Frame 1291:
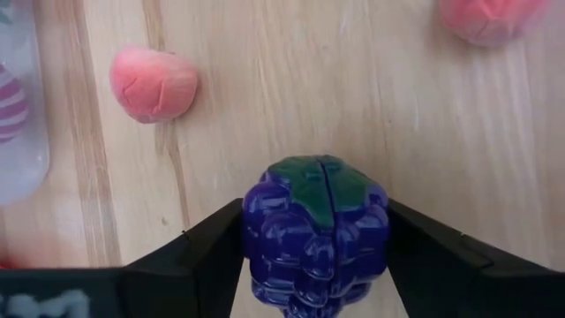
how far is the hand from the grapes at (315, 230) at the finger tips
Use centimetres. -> 3.1 cm
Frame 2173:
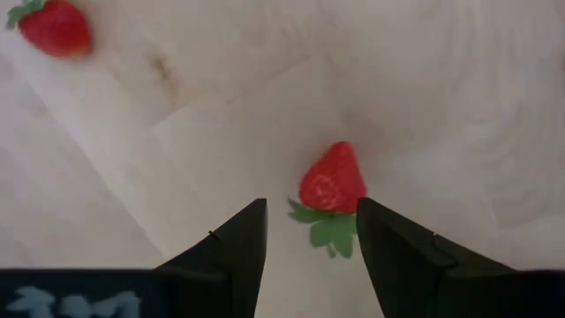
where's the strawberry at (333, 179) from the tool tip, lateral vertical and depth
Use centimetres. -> right: 1.2 cm, up: 0.2 cm and forward: 2.3 cm
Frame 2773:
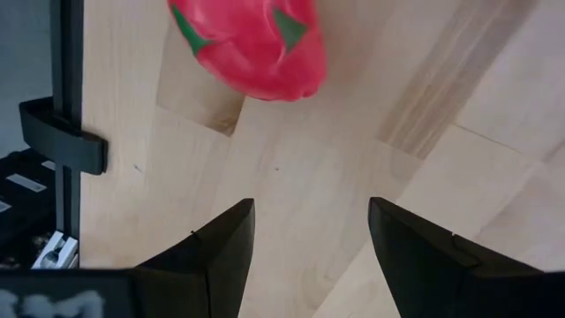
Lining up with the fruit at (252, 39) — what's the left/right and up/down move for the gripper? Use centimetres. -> left: 2.1 cm and up: 6.0 cm
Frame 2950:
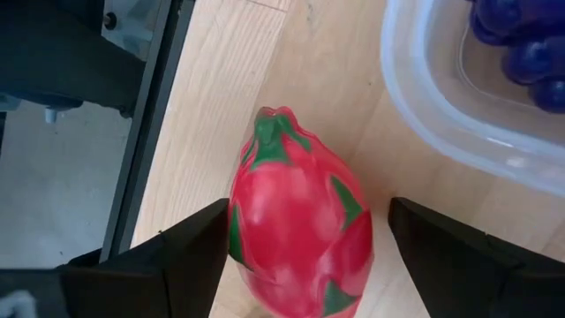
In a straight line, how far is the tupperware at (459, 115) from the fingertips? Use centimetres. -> 6.1 cm
